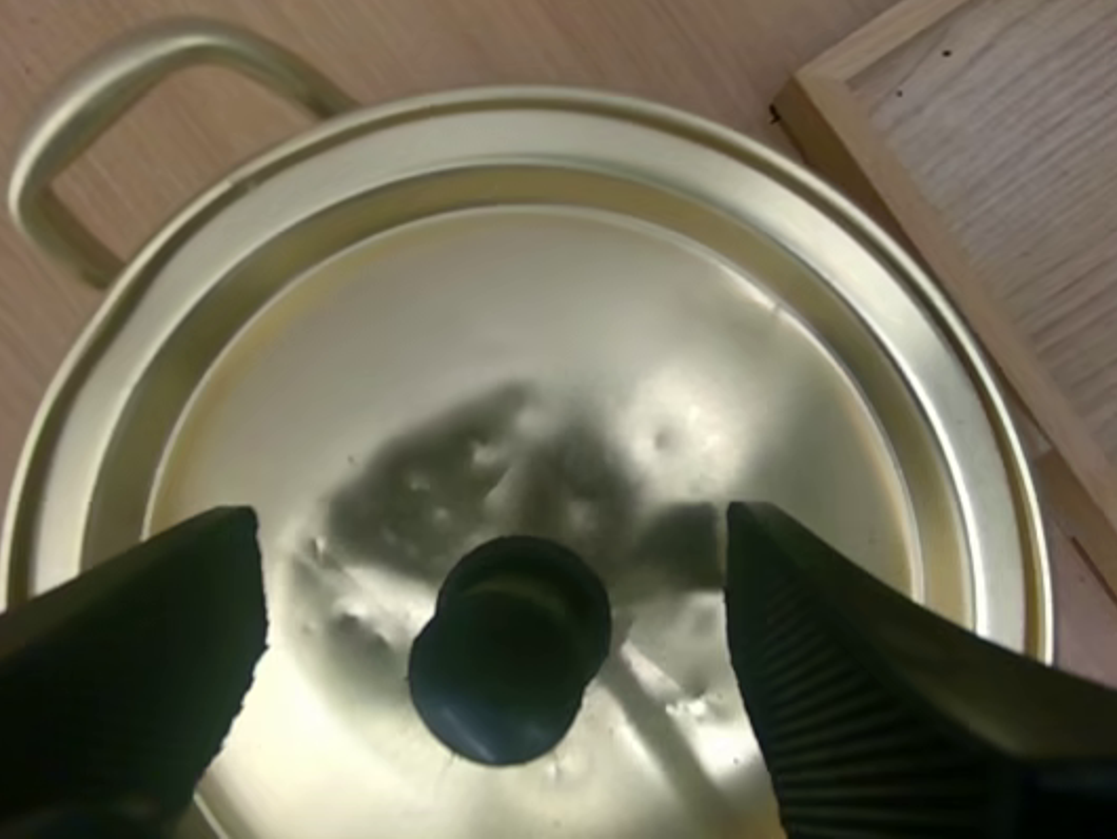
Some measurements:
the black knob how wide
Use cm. About 2.3 centimeters.
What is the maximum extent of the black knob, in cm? About 3.3 centimeters.
